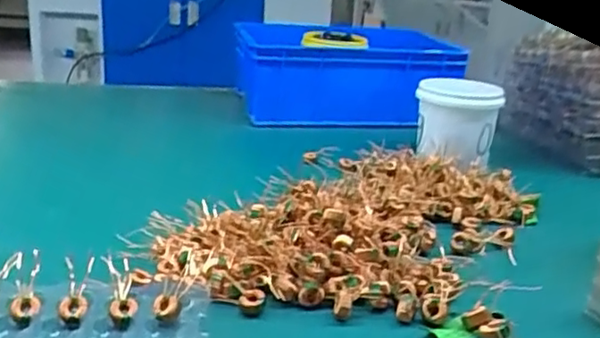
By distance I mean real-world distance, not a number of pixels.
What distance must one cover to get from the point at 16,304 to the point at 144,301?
9.5cm

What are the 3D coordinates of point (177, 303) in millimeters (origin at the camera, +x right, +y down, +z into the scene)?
(-95, 105, 500)

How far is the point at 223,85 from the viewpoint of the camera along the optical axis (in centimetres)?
131.1

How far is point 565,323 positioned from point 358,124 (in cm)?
66.3

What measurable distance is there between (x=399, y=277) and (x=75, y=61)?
2317mm

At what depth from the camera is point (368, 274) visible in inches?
21.97

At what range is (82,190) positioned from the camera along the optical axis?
149.9cm

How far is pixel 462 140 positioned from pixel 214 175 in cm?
57.0

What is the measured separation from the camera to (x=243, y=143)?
1.197 meters

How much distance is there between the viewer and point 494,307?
21.00 inches

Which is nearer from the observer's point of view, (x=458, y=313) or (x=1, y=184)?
(x=458, y=313)

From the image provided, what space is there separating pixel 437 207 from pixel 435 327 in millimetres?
240

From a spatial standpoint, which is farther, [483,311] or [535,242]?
[535,242]

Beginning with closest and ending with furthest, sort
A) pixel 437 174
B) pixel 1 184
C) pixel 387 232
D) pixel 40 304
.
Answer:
1. pixel 40 304
2. pixel 387 232
3. pixel 437 174
4. pixel 1 184

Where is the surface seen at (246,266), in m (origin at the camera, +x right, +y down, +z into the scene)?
(-0.046, 0.084, 0.551)

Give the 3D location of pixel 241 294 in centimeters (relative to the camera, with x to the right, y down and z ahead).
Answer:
(-4.9, 10.4, 53.3)

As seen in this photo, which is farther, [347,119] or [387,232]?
[347,119]

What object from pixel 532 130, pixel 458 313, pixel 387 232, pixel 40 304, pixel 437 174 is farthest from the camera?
pixel 532 130

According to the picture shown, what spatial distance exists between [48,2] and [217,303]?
2.230m

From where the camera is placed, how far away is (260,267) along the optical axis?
0.545 metres

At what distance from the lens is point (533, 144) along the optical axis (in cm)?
116.2

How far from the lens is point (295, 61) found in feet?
3.583

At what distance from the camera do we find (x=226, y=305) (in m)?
0.537
